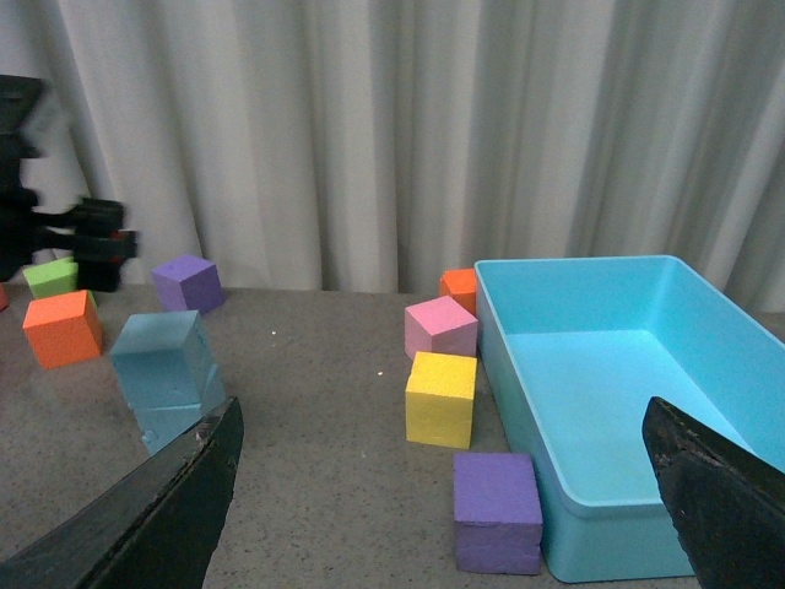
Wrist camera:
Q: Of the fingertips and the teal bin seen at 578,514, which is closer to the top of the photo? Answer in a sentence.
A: The fingertips are closer to the top edge than the teal bin seen at 578,514.
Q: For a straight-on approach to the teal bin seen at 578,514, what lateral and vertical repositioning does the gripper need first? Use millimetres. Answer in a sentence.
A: Move the gripper 104 mm to the right and 190 mm down.
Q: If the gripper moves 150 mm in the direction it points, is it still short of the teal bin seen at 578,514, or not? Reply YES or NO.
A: NO
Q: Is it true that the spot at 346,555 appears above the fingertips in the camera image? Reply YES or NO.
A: NO.
